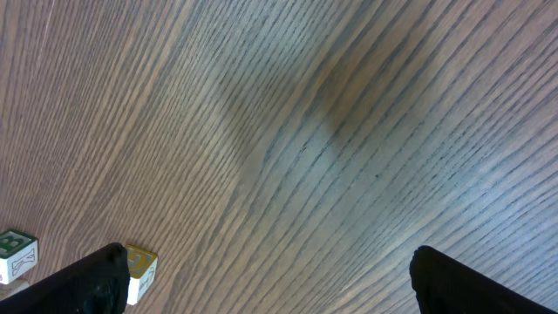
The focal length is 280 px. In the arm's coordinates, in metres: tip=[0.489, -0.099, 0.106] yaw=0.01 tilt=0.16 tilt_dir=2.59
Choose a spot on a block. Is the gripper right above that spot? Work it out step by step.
Block: pixel (18, 243)
Going straight down, the gripper lands at: (298, 153)
Offset right in the image ~ -0.253 m
Offset up in the image ~ -0.099 m
Image right, in the arm's axes = (cos(yaw), sin(yaw)) = (cos(0.01), sin(0.01)) = (1.000, 0.010)
Image up, in the arm's axes = (-sin(yaw), cos(yaw)) = (-0.010, 1.000)
Move = offset right * image right + offset up * image up = -0.253 * (1.000, 0.010) + (-0.099) * (-0.010, 1.000) = (-0.252, -0.102) m
New position = tip + move = (0.489, -0.099) + (-0.252, -0.102) = (0.237, -0.201) m
Distance to move = sqrt((-0.252)**2 + (-0.102)**2) = 0.272 m
Lined up (within 0.02 m)? 0.272 >= 0.02, so no
